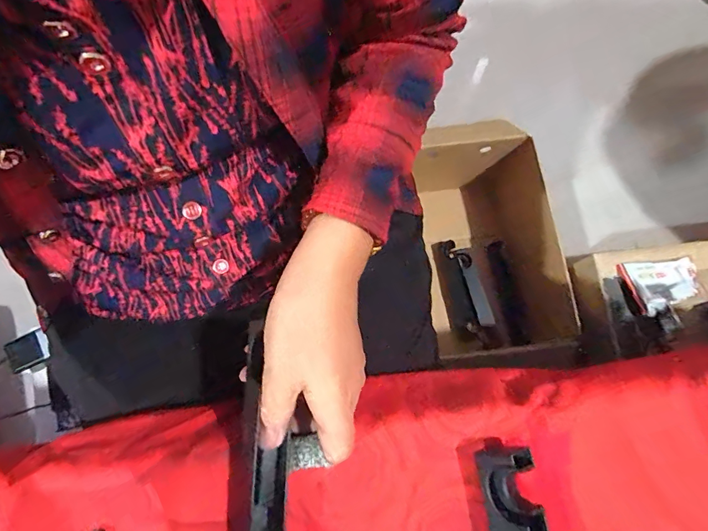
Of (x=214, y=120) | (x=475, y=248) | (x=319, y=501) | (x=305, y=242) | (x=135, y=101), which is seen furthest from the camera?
(x=475, y=248)

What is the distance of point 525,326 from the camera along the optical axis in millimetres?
777

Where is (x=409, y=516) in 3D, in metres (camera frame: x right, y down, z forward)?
(0.038, 0.173, 0.295)

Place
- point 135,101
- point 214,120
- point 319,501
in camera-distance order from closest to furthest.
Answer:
1. point 135,101
2. point 214,120
3. point 319,501

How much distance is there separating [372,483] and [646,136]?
138.8 cm

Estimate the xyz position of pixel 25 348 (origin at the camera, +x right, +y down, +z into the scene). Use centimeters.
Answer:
(-53.2, 13.5, 66.9)

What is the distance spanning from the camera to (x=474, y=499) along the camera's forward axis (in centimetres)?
29.6

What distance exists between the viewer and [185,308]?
34.1 cm

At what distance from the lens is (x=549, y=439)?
12.66 inches

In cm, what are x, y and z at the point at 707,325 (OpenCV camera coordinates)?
(51.3, 8.7, 63.5)

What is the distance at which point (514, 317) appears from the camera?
31.30 inches

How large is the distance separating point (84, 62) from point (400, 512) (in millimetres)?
322

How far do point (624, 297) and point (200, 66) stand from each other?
0.69 meters

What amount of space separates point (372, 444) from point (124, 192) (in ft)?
0.80

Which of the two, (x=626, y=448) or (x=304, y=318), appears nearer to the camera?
(x=304, y=318)

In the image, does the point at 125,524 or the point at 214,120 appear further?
the point at 125,524

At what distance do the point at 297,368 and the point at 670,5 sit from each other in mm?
1493

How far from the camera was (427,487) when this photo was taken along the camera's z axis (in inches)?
11.76

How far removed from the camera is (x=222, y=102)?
22.4 cm

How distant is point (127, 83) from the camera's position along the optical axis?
0.20 m

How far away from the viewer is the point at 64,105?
7.80 inches

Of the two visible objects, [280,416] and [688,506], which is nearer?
[280,416]

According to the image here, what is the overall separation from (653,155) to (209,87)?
1.41 m
